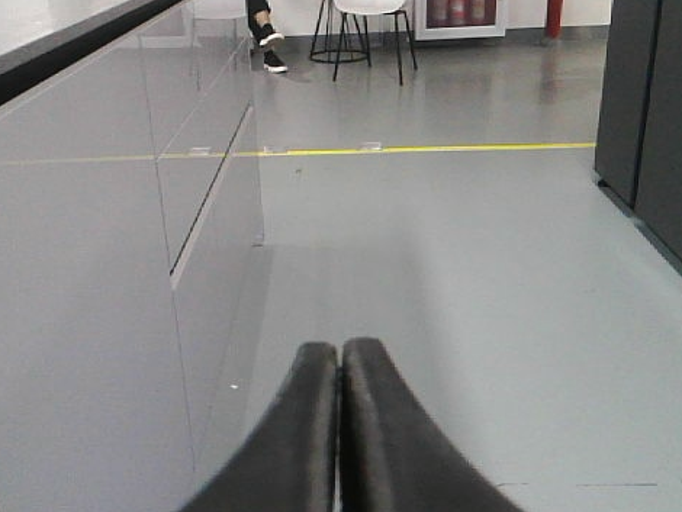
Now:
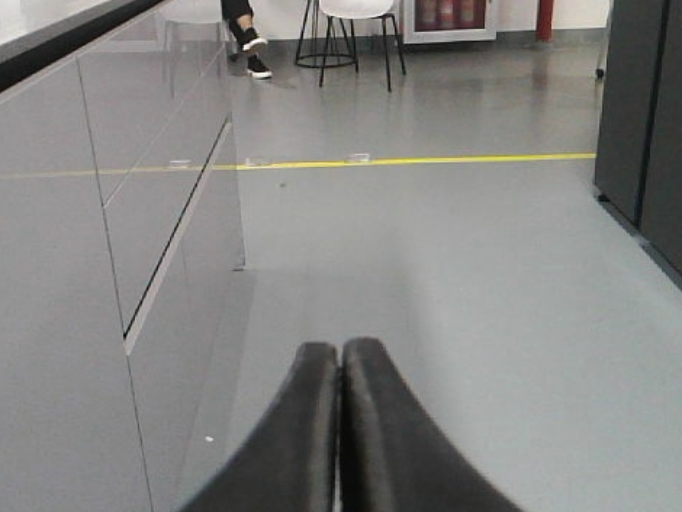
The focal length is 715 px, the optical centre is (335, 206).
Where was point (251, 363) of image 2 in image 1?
[271, 324]
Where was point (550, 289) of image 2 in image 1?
[548, 264]
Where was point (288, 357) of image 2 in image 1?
[304, 320]
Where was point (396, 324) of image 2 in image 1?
[404, 293]
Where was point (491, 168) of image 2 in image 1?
[497, 156]
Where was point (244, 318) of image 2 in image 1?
[264, 287]
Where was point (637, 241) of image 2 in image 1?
[633, 221]
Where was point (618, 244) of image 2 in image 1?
[615, 224]
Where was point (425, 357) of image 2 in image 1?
[431, 321]
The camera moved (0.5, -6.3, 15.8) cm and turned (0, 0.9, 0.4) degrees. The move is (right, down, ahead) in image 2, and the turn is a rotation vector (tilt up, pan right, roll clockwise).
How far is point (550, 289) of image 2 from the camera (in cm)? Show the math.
Match in image 1: (548, 264)
Lens distortion: small
With the camera's turn undone = (548, 264) rotated by (0, -0.9, -0.4) degrees = (536, 262)
Disparity in y = 262 - 289 = -27 px
Pixels from centre = 262 - 206 = 56 px
Depth = (focal length × move down - pixels from centre × move ahead) / disparity = (715 × (-6.3) - 56 × 15.8) / (-27) = (-4504.5 - 884.8) / (-27) = -5389.3 / (-27) = 199.6 cm
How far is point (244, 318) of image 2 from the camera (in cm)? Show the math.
Match in image 1: (264, 287)
Lens distortion: small
With the camera's turn undone = (264, 287) rotated by (0, -0.9, -0.4) degrees = (253, 288)
Disparity in y = 288 - 318 = -30 px
Pixels from centre = 288 - 206 = 82 px
Depth = (focal length × move down - pixels from centre × move ahead) / disparity = (715 × (-6.3) - 82 × 15.8) / (-30) = (-4504.5 - 1295.6) / (-30) = -5800.1 / (-30) = 193.3 cm
